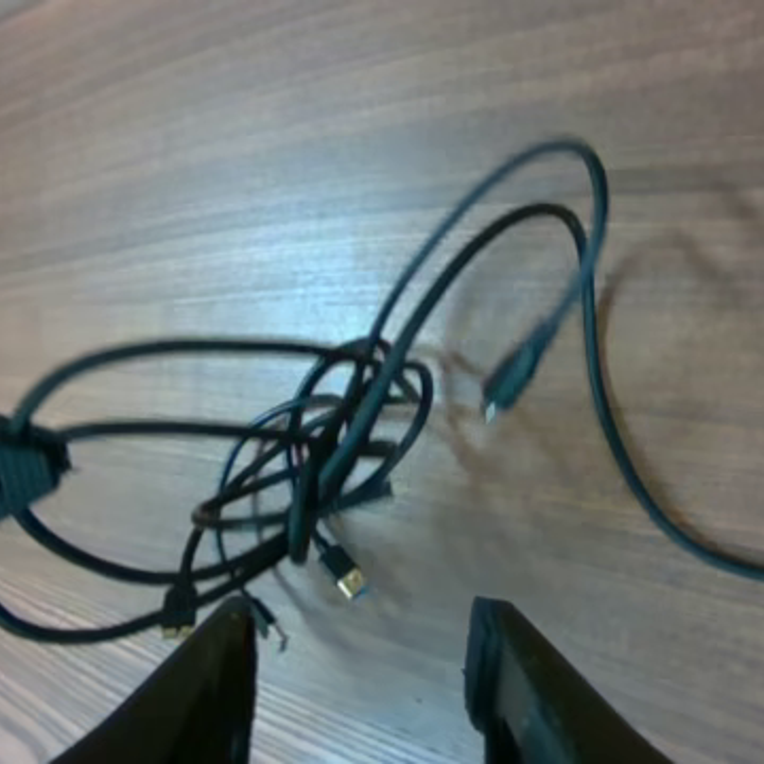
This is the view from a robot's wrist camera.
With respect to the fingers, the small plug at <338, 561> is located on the left.
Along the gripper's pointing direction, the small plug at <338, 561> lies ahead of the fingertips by 23 cm.
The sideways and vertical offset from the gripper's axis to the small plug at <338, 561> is 2 cm left and 18 cm down.
